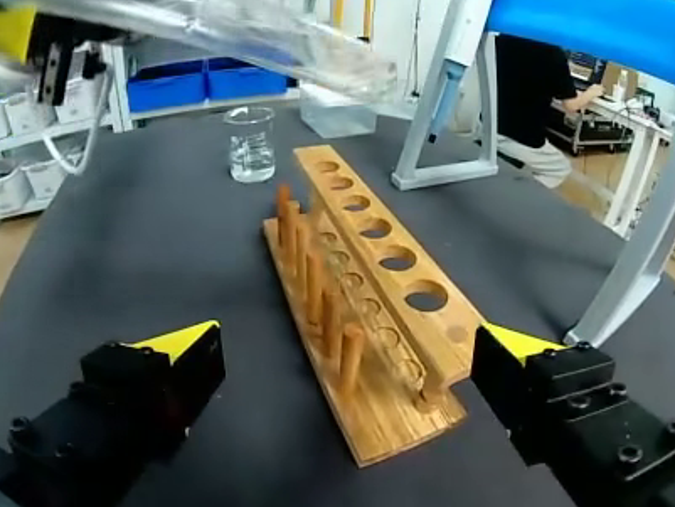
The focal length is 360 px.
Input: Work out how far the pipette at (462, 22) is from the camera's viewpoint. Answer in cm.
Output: 27.2 centimetres
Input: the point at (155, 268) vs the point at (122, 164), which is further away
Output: the point at (122, 164)
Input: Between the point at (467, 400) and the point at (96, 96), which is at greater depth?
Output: the point at (96, 96)
